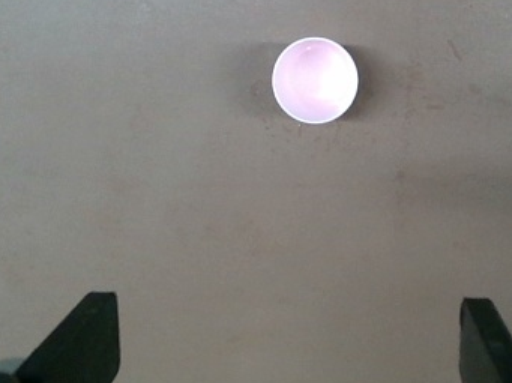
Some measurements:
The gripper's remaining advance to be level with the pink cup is 43.7 cm.
